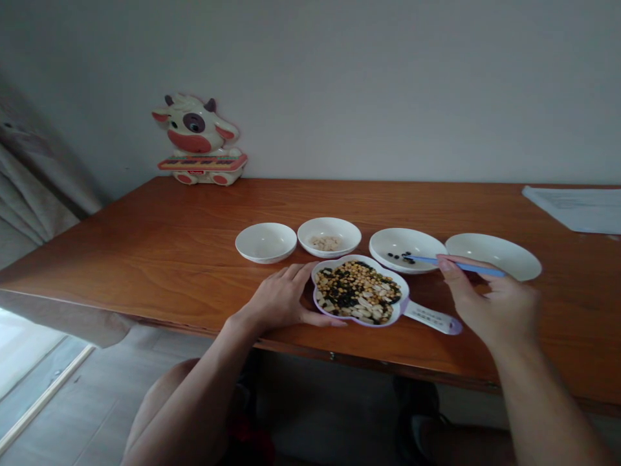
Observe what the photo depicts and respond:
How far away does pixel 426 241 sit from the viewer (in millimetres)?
391

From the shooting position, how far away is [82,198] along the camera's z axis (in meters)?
0.53

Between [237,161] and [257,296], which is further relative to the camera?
[237,161]

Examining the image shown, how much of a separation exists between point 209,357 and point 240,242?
9.49 inches

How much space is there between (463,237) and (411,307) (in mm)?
201

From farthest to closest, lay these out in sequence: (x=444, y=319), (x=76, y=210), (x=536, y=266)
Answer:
(x=76, y=210), (x=536, y=266), (x=444, y=319)

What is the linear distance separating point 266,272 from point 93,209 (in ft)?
2.14

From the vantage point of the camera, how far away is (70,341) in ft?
2.47

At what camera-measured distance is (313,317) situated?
28.9 centimetres

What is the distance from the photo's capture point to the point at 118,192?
0.67 metres

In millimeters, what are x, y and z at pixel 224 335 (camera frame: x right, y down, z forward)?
(-115, 180, 254)

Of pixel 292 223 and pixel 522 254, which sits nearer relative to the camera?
pixel 522 254

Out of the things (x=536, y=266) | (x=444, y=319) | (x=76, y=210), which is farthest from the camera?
(x=76, y=210)

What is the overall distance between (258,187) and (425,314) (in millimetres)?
608

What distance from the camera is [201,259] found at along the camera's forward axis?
0.40 metres

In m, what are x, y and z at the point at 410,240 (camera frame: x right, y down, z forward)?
(0.181, 0.019, 0.398)

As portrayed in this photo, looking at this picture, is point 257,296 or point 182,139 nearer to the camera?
point 257,296

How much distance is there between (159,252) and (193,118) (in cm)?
47.4

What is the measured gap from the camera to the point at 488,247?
1.266 ft

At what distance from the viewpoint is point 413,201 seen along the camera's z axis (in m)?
0.58

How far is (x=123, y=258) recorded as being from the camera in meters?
0.40

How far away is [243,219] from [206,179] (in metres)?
0.29

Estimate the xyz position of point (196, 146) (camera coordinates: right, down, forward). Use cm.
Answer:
(-34.9, -34.9, 56.8)
